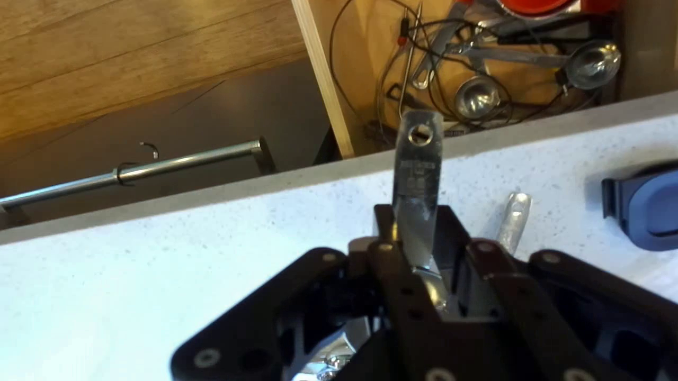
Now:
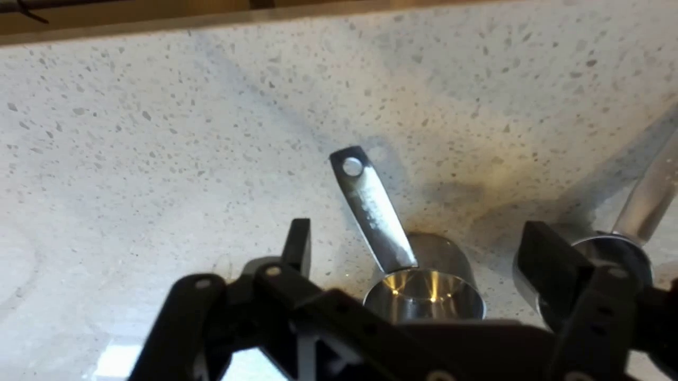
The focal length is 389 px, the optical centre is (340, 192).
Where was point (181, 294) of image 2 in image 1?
on the gripper
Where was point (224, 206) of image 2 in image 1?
hidden
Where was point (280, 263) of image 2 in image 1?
on the gripper
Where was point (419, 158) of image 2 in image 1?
hidden
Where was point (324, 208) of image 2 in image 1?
hidden
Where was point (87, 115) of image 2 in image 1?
[170, 250]
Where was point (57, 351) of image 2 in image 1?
out of view
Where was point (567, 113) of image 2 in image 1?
hidden
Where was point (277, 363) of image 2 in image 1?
on the gripper
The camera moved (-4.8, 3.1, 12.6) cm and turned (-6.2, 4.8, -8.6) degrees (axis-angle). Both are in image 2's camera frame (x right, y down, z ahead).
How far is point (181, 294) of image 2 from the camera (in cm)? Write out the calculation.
Same point in image 1: it moves with the camera, so can't triangulate
Depth by eye ≈ 10.2 cm
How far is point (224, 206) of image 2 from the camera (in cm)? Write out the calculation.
Same point in image 1: hidden, so can't triangulate
Depth by eye ≈ 22.7 cm
